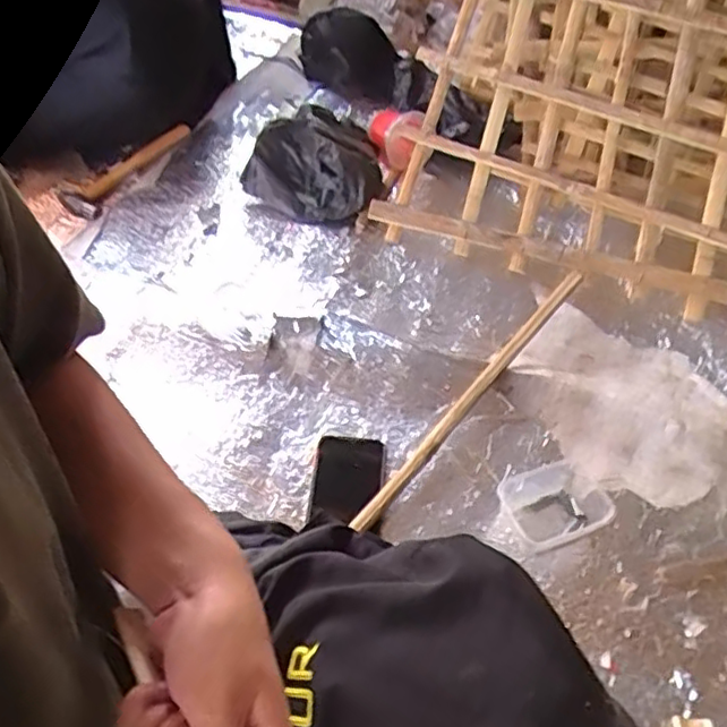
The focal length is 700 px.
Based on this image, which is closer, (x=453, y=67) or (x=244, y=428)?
(x=244, y=428)

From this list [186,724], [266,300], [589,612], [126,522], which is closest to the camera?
[186,724]

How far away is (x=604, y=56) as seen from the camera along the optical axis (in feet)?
3.541

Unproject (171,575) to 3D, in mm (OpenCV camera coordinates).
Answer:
(-103, 114, 377)

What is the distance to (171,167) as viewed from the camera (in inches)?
44.80

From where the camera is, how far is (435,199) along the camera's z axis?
120.1 centimetres

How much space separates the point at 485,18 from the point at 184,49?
0.553 metres

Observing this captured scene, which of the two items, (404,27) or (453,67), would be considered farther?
(404,27)

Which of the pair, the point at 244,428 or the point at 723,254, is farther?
the point at 723,254

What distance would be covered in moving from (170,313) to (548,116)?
0.634 m

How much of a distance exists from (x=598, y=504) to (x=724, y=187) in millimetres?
544

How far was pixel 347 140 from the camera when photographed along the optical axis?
108.0 cm

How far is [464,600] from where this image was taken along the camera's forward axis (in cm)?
47.8

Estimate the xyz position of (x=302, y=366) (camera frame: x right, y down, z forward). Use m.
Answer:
(-0.077, 0.004, 0.891)

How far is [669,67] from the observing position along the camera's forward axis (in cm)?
110.8

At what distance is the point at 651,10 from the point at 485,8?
0.339 meters

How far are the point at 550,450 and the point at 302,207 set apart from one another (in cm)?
51.8

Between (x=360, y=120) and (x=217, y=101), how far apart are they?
0.266 metres

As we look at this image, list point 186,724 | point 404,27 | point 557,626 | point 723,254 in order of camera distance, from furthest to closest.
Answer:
point 404,27 → point 723,254 → point 557,626 → point 186,724

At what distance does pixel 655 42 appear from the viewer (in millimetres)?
1098

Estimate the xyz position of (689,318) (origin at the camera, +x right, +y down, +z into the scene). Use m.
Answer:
(0.441, -0.061, 0.954)

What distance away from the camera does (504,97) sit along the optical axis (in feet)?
3.616

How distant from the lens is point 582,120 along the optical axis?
1.040 meters
